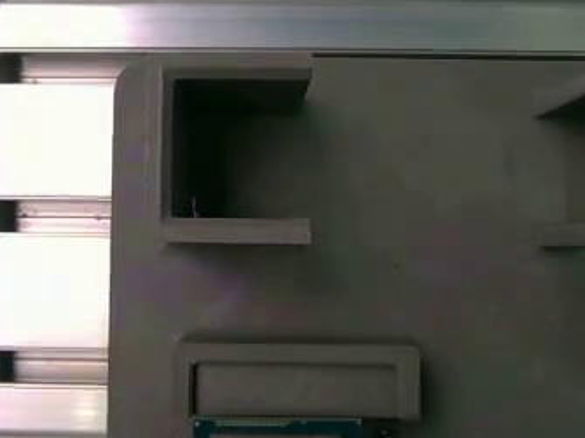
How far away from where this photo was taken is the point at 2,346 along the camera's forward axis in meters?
0.180

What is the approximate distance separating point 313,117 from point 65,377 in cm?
9.5

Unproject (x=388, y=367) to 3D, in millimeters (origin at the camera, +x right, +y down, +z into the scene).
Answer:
(23, 35, 168)

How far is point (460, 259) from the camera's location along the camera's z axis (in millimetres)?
180

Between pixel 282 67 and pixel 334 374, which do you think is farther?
pixel 334 374

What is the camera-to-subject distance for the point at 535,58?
19.0 cm

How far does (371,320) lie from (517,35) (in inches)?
3.38

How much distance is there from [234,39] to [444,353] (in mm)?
98

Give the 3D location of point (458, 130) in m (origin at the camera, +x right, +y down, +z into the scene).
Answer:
(0.042, -0.023, 0.181)

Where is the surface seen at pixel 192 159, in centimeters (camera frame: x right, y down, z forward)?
(-2.5, -1.5, 17.1)

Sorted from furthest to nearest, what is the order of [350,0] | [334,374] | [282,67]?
1. [350,0]
2. [334,374]
3. [282,67]

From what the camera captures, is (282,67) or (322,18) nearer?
(282,67)

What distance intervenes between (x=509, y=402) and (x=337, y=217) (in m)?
0.063

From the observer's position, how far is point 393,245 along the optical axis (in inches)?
7.03

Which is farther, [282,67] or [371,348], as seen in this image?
[371,348]

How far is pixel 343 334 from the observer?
0.177m

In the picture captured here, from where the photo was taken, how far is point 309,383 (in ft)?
0.548

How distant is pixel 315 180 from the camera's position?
0.584 ft

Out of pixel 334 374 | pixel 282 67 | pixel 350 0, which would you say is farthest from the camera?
pixel 350 0

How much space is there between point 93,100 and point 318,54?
2.43 inches

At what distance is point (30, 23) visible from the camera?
0.182 meters

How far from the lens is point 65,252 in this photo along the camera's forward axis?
0.593 feet

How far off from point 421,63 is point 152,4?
0.241ft
